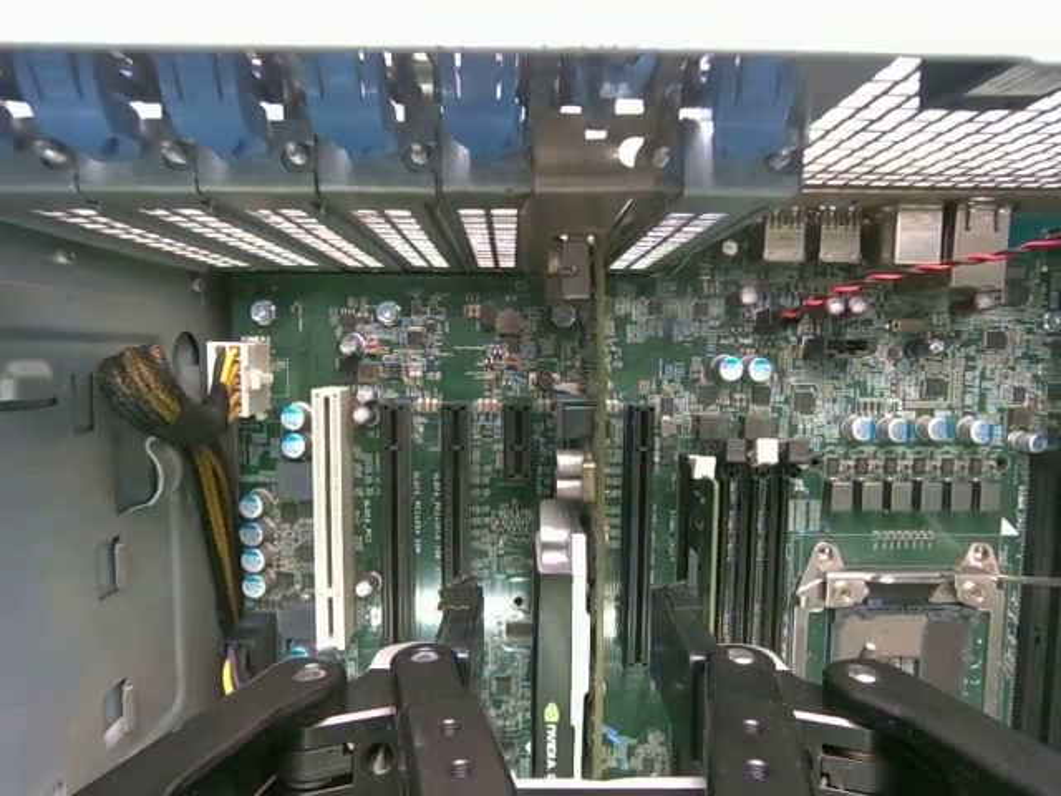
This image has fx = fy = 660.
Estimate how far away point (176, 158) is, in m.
0.107
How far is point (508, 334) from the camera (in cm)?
21.9
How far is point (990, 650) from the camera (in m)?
0.230
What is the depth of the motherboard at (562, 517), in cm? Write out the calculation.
Actual span ≈ 27.1 cm
Endpoints: (241, 536), (1025, 490)
Span in the image = √((1025 − 241)² + (536 − 490)²) = 785 px
Distance from the camera = focal length × actual span ÷ span in the image = 660 × 27.1 ÷ 785 = 22.8 cm
